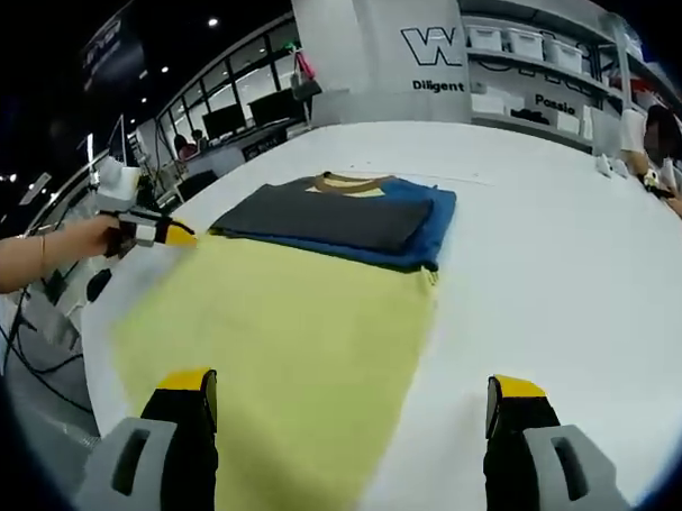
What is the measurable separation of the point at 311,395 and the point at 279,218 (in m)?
0.236

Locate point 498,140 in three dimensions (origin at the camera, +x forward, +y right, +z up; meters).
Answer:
(0.509, 0.442, 0.336)

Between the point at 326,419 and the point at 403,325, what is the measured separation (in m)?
0.085

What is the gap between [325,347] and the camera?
0.523 feet

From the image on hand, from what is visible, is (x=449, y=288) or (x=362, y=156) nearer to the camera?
(x=449, y=288)

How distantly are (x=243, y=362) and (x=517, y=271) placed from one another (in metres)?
0.246

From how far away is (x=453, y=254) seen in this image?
0.206 meters

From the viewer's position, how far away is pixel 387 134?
65.7 centimetres

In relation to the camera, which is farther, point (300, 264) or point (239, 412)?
point (300, 264)

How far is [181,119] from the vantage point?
13.653 feet

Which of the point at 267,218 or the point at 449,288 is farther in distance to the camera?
the point at 267,218

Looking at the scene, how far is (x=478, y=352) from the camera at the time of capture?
13.0cm

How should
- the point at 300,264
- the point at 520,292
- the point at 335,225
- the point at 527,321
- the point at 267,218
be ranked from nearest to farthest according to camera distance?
the point at 527,321
the point at 520,292
the point at 300,264
the point at 335,225
the point at 267,218

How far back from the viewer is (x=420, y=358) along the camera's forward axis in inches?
5.42

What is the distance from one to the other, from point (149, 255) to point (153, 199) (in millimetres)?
490

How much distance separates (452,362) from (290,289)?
0.487ft

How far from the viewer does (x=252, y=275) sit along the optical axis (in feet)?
0.786

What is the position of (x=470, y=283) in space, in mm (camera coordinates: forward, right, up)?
(175, 107, -22)

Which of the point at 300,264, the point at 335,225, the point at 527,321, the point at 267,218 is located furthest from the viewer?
the point at 267,218

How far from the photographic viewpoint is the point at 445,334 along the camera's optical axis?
14.7 cm

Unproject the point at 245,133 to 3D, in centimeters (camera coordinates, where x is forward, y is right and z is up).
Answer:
(214.7, -101.9, 131.9)

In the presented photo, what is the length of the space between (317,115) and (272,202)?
86.77 inches

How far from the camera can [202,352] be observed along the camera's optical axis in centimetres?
17.2
